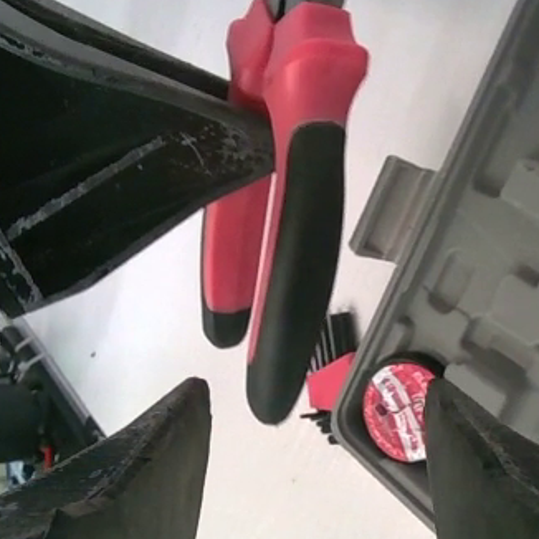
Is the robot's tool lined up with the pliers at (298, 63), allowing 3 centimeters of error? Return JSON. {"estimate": false}
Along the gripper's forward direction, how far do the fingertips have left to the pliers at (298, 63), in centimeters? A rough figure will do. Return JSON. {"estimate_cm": 5}
